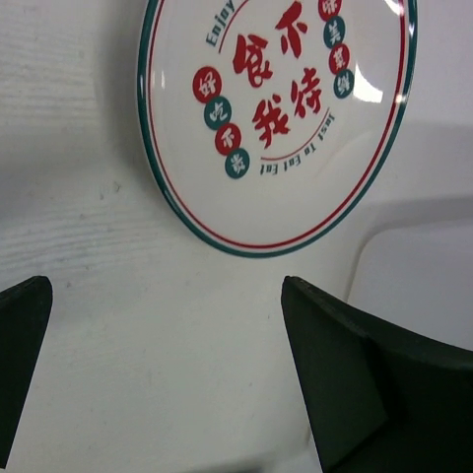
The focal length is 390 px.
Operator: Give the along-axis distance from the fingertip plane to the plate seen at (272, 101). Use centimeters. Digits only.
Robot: 13
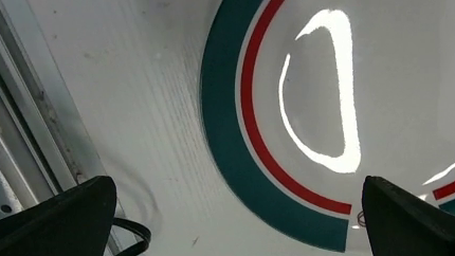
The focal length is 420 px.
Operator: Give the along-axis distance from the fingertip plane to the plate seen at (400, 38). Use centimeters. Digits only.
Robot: 8
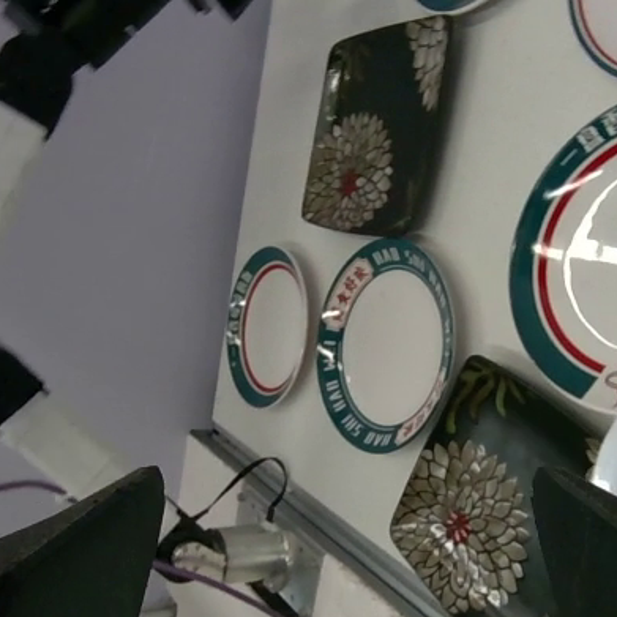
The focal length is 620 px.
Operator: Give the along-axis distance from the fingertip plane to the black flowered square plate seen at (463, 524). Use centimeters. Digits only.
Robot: 17
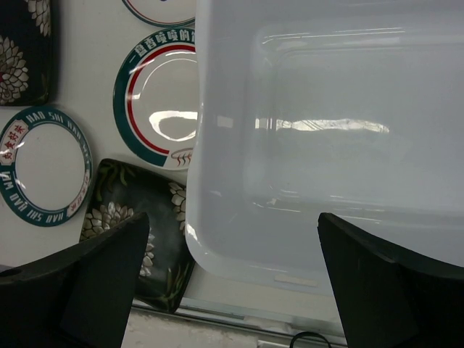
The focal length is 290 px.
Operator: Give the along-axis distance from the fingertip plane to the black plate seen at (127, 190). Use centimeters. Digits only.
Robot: 20
